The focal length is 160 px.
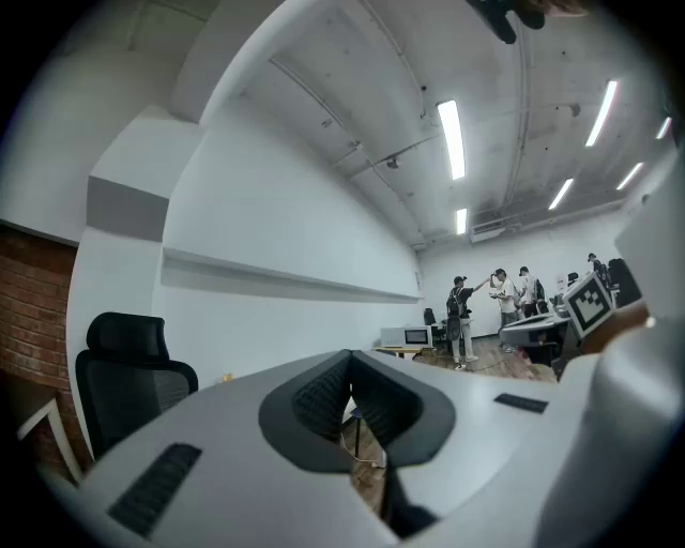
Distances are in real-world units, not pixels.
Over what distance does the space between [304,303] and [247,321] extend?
1.576 feet

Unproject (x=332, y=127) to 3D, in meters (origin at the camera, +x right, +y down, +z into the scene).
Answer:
(-0.131, -1.591, 1.406)

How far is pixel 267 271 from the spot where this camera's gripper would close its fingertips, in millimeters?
991

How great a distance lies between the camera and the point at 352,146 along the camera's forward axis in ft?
5.366

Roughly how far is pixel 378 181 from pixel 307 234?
170.4 cm

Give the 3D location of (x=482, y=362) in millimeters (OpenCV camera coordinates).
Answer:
(2480, 1603, 2161)

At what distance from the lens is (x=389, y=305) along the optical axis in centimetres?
264.2

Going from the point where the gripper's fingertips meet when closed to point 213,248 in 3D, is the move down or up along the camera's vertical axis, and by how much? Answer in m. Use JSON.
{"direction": "up", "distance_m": 0.178}

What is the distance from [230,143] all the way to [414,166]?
8.173 feet

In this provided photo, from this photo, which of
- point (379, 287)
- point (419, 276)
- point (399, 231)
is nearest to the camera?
point (379, 287)

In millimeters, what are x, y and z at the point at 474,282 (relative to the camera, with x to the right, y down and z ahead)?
(3896, 256, 4067)

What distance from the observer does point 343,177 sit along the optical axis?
201.5 cm

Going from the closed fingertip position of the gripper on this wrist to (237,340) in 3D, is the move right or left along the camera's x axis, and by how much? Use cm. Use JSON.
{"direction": "left", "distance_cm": 63.8}

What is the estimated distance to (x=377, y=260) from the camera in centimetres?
227.5

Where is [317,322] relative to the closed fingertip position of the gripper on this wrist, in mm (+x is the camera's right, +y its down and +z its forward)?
(-240, 372, 1238)

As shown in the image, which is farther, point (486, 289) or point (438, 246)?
point (438, 246)

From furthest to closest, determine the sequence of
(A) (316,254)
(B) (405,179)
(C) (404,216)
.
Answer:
(C) (404,216)
(B) (405,179)
(A) (316,254)

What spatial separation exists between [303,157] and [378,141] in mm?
1068

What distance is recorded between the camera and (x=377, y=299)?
2333 millimetres

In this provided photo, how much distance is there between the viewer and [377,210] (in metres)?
2.812

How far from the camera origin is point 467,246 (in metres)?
4.305

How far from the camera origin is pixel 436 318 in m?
4.453

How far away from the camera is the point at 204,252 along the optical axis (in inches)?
25.43

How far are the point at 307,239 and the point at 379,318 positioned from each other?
5.245 ft

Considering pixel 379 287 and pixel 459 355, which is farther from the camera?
pixel 459 355

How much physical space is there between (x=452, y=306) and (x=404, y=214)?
2063mm

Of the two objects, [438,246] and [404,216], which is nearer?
[404,216]
